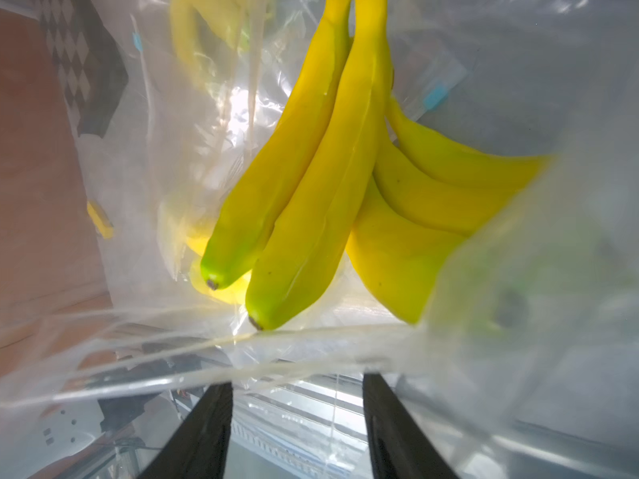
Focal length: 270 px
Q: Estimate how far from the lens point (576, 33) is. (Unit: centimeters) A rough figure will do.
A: The depth is 16 centimeters.
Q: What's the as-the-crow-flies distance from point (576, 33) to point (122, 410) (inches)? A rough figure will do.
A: Somewhere around 25 inches.
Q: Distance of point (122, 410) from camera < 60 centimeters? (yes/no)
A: Yes
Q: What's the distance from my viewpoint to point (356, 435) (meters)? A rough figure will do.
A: 0.30 meters or so.
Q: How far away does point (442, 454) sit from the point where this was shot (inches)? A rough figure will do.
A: 10 inches.
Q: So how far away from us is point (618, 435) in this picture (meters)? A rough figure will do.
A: Depth: 0.18 meters.
